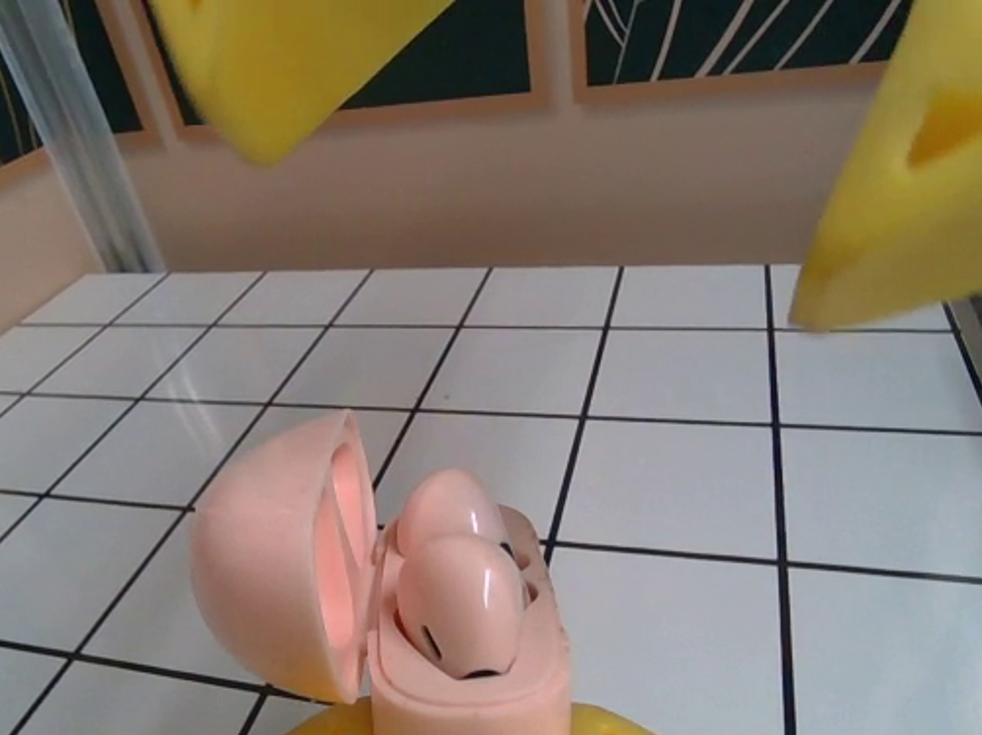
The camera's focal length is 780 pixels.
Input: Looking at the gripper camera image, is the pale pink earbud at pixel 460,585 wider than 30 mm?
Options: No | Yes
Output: No
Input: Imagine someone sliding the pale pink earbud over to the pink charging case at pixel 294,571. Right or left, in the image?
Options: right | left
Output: left
